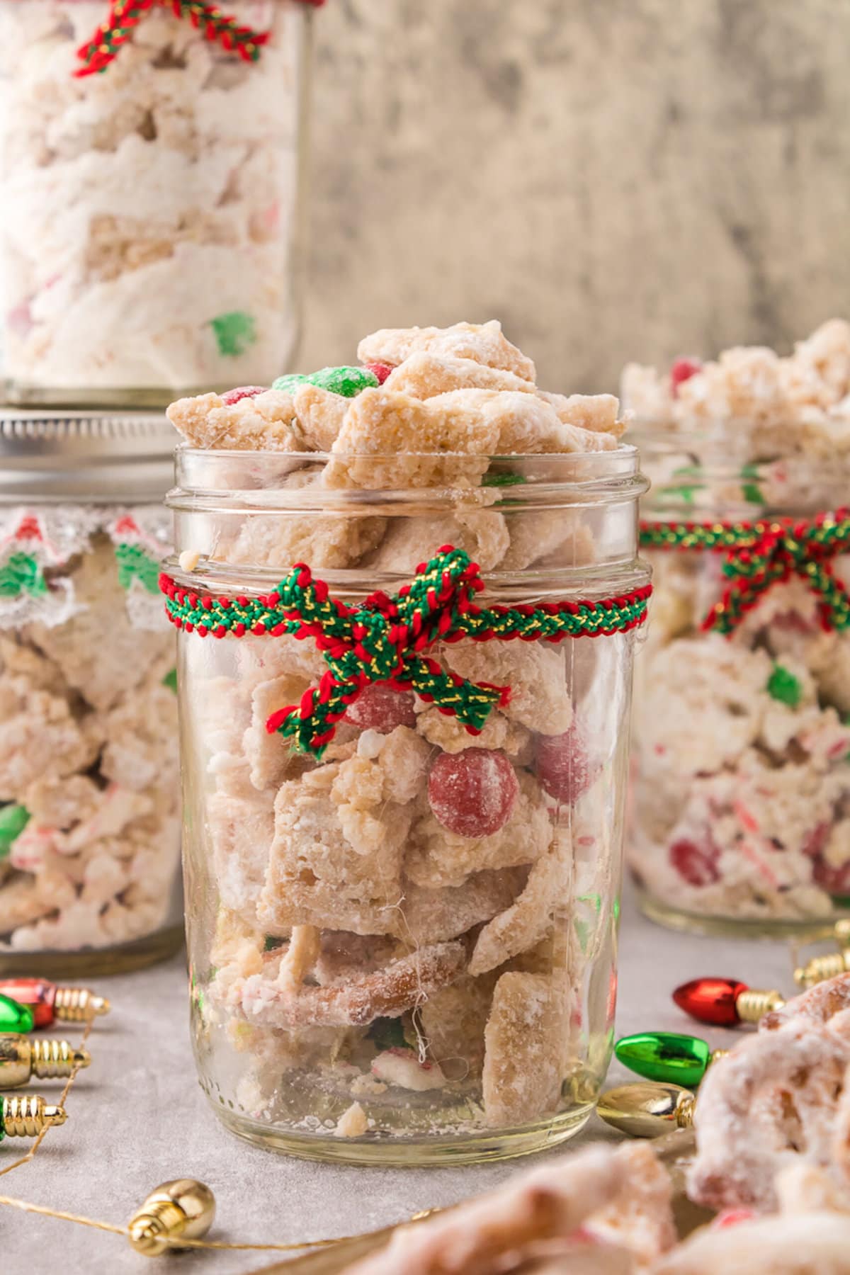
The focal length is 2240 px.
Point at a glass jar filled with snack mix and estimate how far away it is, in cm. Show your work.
Pixel: (406, 750)
Edges: (399, 1158), (418, 329)
Size in pixels = √((418 − 399)² + (1158 − 329)²) = 829 px
Real size ≈ 15.1 cm
Depth = focal length × real size ÷ size in pixels = 2240 × 15.1 ÷ 829 = 40.8 cm
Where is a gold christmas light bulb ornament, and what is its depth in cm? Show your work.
Pixel: (647, 1108)
Edges: (596, 1108), (695, 1108)
Size in pixels = 695 − 596 = 99 px
Real size ≈ 1.9 cm
Depth = focal length × real size ÷ size in pixels = 2240 × 1.9 ÷ 99 = 43.0 cm
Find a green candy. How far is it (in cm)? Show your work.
Pixel: (330, 380)
Edges: (272, 382), (377, 379)
Size in pixels = √((377 − 272)² + (382 − 379)²) = 105 px
Real size ≈ 2.0 cm
Depth = focal length × real size ÷ size in pixels = 2240 × 2.0 ÷ 105 = 42.7 cm
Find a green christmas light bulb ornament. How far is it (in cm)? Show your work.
Pixel: (666, 1057)
Edges: (615, 1050), (724, 1056)
Size in pixels = √((724 − 615)² + (1056 − 1050)²) = 109 px
Real size ≈ 2.2 cm
Depth = focal length × real size ÷ size in pixels = 2240 × 2.2 ÷ 109 = 45.2 cm
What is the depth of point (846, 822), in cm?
54.3
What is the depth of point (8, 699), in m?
0.516
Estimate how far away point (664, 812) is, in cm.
56.0
